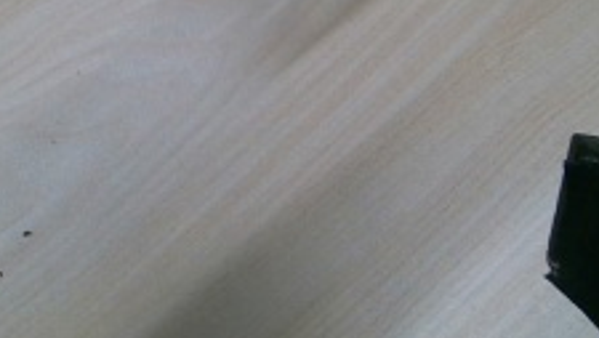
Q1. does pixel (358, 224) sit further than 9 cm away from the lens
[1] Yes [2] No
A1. [1]

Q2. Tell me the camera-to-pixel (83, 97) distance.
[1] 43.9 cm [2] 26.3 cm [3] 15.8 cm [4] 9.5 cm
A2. [3]

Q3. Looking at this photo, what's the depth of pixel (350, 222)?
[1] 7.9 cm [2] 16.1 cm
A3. [2]

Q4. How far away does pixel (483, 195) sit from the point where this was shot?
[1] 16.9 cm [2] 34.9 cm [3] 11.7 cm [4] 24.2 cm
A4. [1]

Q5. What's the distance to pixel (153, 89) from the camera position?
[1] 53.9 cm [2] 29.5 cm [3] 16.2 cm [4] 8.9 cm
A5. [3]

